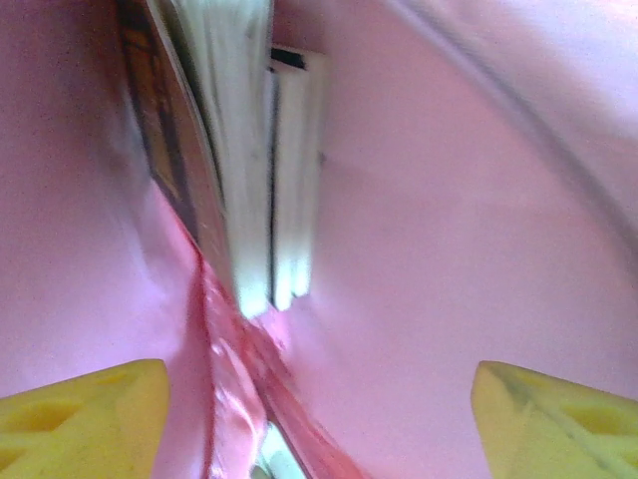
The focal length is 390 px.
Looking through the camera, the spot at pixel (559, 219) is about 4.4 inches away.
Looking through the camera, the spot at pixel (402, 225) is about 6.4 inches away.
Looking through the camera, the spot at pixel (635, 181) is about 3.7 inches away.
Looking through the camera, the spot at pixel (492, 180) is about 4.9 inches away.
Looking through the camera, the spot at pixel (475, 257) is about 5.4 inches away.
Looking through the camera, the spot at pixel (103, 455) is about 2.6 inches away.
